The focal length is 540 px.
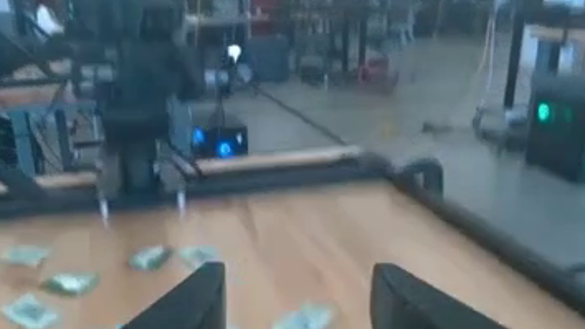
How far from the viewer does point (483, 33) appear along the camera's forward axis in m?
5.040

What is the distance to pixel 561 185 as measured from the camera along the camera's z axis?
3537 mm

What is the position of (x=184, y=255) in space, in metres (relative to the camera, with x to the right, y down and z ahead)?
(-0.125, 0.104, 0.600)

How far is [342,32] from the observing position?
4.967 meters

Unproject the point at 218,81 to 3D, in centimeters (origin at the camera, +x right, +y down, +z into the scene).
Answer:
(-8.8, -9.7, 63.7)

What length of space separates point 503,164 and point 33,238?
3816mm

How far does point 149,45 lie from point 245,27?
442.9 centimetres

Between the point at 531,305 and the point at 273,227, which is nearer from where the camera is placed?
the point at 531,305

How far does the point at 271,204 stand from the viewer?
75.9 centimetres

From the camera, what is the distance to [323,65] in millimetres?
5045

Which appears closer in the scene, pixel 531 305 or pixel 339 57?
pixel 531 305

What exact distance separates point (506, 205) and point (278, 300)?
3027mm

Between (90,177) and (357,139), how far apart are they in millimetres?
3514

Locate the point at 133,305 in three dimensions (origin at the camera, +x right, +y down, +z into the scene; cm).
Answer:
(-15.4, 13.5, 49.7)

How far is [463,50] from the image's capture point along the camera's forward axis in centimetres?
508.1

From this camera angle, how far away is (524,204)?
3276 mm

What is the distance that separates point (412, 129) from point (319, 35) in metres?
1.179

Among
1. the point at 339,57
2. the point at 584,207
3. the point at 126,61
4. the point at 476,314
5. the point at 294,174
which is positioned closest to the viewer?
the point at 476,314

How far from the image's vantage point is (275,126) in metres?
4.489

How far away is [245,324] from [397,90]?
4874 millimetres

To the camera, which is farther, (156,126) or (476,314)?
(156,126)

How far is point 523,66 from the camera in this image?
4662 millimetres

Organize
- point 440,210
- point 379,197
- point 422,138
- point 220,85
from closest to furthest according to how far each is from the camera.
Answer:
point 220,85, point 440,210, point 379,197, point 422,138
